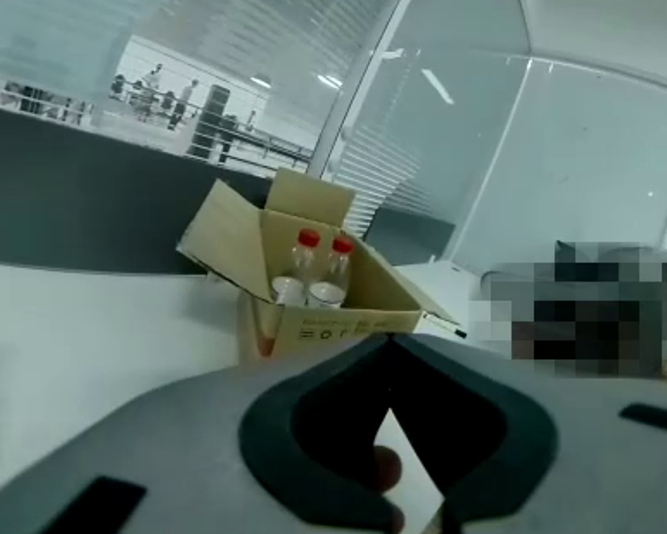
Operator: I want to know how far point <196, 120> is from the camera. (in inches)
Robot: 17.7 in.
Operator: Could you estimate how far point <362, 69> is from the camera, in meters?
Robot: About 0.551 m from the camera.
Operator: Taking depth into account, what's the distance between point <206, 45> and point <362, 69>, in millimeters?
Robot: Looks like 386 mm.
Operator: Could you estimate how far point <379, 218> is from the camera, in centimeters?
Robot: It's 88.5 cm away.
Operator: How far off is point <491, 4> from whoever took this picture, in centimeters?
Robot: About 64.1 cm from the camera.
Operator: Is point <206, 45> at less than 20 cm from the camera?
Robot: no
